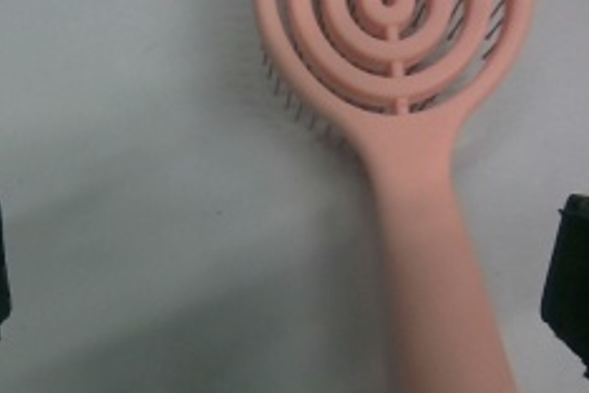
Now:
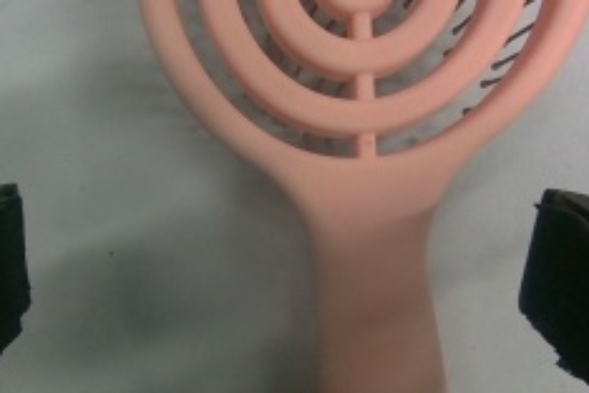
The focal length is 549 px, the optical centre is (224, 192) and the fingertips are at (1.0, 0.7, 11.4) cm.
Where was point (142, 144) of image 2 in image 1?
[242, 138]
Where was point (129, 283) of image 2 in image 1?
[229, 235]
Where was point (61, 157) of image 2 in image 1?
[181, 148]
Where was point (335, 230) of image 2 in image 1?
[387, 162]
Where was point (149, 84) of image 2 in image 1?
[250, 99]
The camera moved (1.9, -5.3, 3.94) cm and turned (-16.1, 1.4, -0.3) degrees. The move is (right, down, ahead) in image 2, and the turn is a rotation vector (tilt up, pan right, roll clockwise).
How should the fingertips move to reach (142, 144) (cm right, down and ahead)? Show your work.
Match in image 1: (242, 138)
Lens distortion: small
With the camera's turn undone = (242, 138) rotated by (16.1, -1.4, 0.3) degrees = (230, -27)
Parallax in y = -27 - 144 = -171 px
Pixels from centre = -27 - 192 = -219 px
Depth = (focal length * move down - pixels from centre * move ahead) / parallax = (549 * (-5.3) - (-219) * 3.94) / (-171) = (-2909.7 - (-862.86)) / (-171) = -2046.84 / (-171) = 12.0 cm
Right of the camera = (x - centre x) * depth / focal length = (142 - 224) * 12.0 / 549 = -1.8 cm
Down from the camera = (y - centre y) * depth / focal length = (144 - 192) * 12.0 / 549 = -1.0 cm
Offset = (right, down, depth) - fingertips = (-1.8, -1.0, 12.0) - (1.0, 0.7, 11.4) = (-2.8, -1.7, 0.6) cm
Between the fingers? maybe
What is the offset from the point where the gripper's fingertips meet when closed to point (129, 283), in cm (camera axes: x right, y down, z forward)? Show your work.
Match in image 1: (229, 235)
Lens distortion: small
With the camera's turn undone = (229, 235) rotated by (16.1, -1.4, 0.3) degrees = (216, 79)
Parallax in y = 79 - 283 = -204 px
Pixels from centre = 79 - 192 = -113 px
Depth = (focal length * move down - pixels from centre * move ahead) / parallax = (549 * (-5.3) - (-113) * 3.94) / (-204) = (-2909.7 - (-445.22)) / (-204) = -2464.48 / (-204) = 12.1 cm
Right of the camera = (x - centre x) * depth / focal length = (129 - 224) * 12.1 / 549 = -2.1 cm
Down from the camera = (y - centre y) * depth / focal length = (283 - 192) * 12.1 / 549 = 2.0 cm
Offset = (right, down, depth) - fingertips = (-2.1, 2.0, 12.1) - (1.0, 0.7, 11.4) = (-3.1, 1.3, 0.7) cm
Between the fingers? maybe
